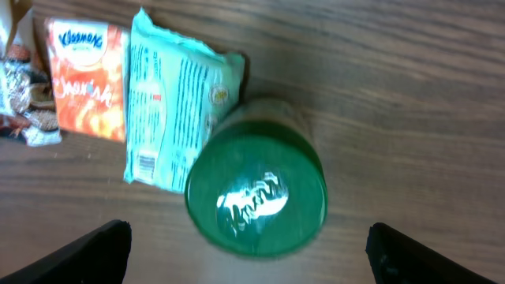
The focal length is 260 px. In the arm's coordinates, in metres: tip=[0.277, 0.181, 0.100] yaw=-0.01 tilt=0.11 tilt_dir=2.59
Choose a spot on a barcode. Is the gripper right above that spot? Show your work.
Barcode: at (144, 166)
Where the gripper would land: (254, 203)
Offset right in the image ≈ -0.090 m
Offset up in the image ≈ -0.022 m (as if seen from straight overhead; perspective puts the point's pixel above the landing spot)
Image right, in the arm's axes = (cos(yaw), sin(yaw)) = (cos(-0.01), sin(-0.01)) = (1.000, -0.010)
Image up, in the arm's axes = (-sin(yaw), cos(yaw)) = (0.010, 1.000)
Move = offset right × image right + offset up × image up = -0.090 × (1.000, -0.010) + (-0.022) × (0.010, 1.000) = (-0.090, -0.021) m
Target = tip + move = (0.277, 0.181) + (-0.090, -0.021) = (0.187, 0.160) m
Distance to move = √((-0.090)² + (-0.021)²) = 0.092 m
Lined up (within 0.02 m)? 0.092 ≥ 0.02, so no
